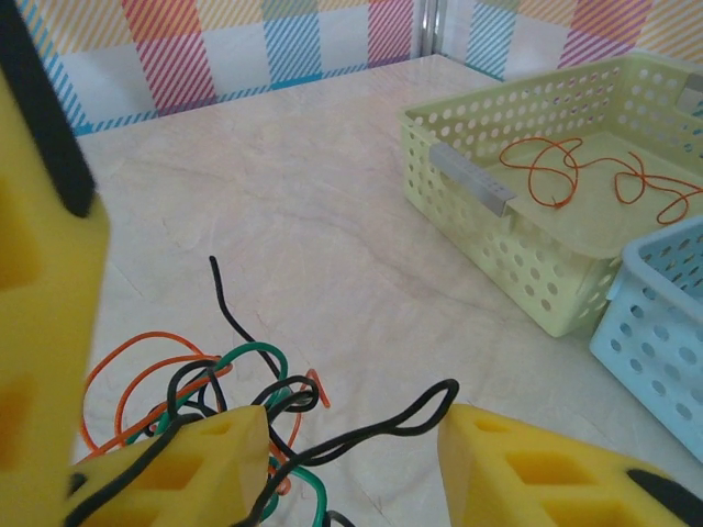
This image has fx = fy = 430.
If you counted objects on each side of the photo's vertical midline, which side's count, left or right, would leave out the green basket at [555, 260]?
left
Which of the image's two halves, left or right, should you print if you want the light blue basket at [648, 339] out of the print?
left
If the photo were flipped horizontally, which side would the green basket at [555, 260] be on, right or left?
left
